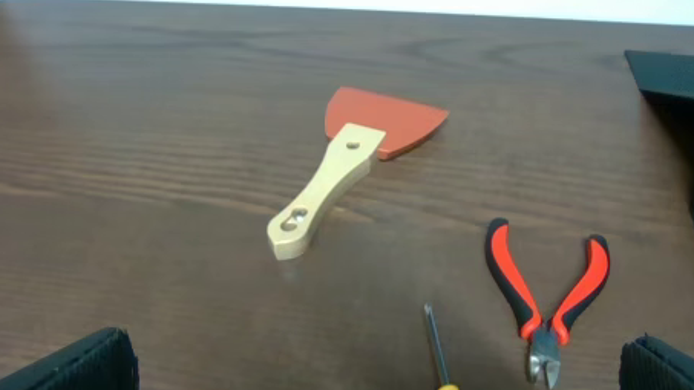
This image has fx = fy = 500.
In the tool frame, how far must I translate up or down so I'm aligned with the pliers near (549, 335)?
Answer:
11 cm down
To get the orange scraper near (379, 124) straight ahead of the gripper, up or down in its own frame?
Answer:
Down
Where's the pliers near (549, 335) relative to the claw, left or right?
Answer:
Right
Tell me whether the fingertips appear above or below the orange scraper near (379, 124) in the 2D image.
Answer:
Below
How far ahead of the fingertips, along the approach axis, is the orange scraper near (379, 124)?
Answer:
30 cm
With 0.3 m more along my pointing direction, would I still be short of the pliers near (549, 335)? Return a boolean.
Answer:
False
